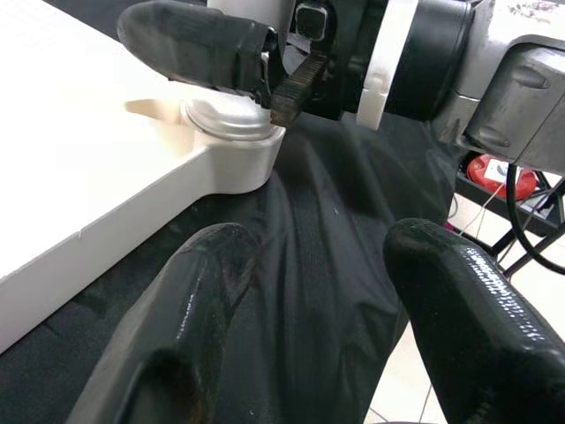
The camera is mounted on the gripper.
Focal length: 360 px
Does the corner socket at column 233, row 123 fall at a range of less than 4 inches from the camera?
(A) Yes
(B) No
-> B
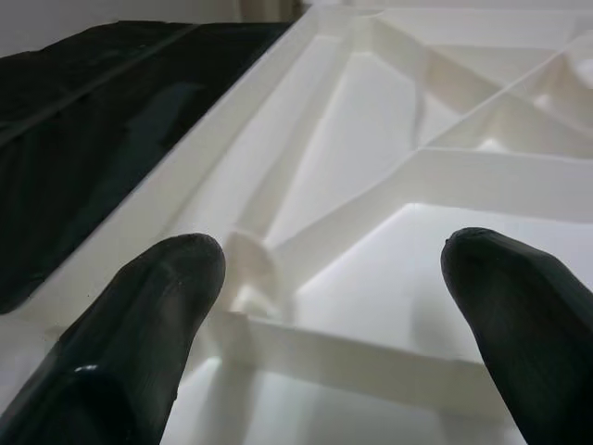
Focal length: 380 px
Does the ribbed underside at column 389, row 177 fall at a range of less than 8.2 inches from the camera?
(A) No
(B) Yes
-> B
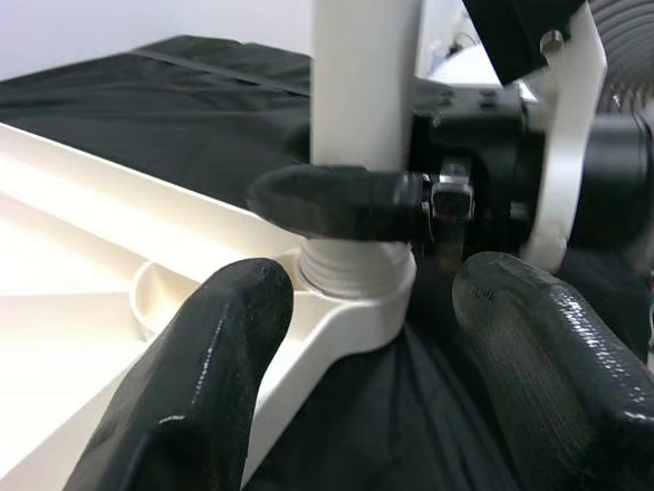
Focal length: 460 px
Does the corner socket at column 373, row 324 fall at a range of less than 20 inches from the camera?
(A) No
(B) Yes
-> B
